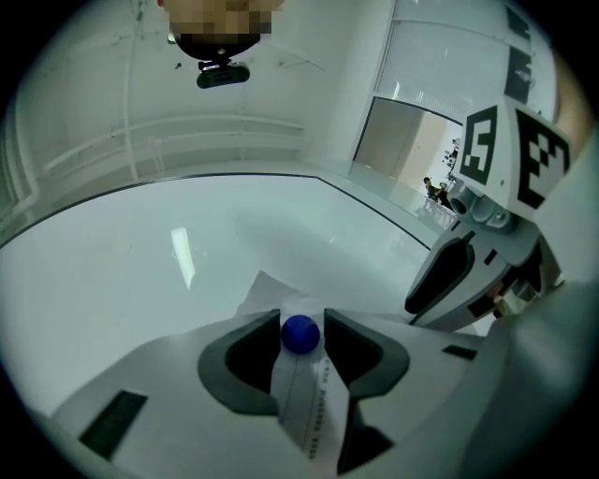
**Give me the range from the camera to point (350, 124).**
about 1.40 metres

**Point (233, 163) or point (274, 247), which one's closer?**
point (274, 247)

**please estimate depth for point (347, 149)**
about 1.56 metres

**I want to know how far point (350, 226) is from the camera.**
about 0.27 metres

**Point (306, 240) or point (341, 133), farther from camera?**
point (341, 133)

